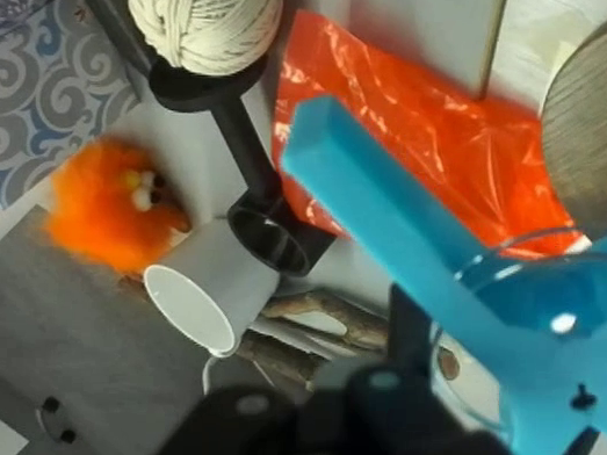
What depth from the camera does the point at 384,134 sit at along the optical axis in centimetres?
46.3

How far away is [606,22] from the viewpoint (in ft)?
1.153

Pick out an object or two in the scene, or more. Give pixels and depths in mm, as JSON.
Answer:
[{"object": "peg", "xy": [570, 347], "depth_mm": 168}]

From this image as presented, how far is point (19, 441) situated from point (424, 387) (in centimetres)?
549.9

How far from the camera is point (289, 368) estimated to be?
2.522 ft

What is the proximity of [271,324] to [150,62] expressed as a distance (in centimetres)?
30.5

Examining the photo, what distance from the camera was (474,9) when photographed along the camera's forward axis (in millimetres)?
395

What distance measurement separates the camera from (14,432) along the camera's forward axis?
5.273m

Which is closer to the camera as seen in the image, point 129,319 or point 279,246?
point 279,246

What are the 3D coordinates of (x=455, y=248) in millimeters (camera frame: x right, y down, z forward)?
(32, 5, 177)

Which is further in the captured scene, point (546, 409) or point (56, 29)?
point (56, 29)

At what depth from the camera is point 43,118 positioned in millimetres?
591

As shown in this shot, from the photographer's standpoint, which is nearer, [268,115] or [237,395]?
[237,395]

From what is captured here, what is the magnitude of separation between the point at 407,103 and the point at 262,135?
0.487 ft

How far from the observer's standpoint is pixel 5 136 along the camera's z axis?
22.69 inches

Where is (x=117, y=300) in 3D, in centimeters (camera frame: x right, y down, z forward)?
(-71.7, 28.4, 346.3)

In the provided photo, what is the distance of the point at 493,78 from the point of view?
1.373 ft

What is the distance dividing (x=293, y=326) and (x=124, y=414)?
153.77 inches
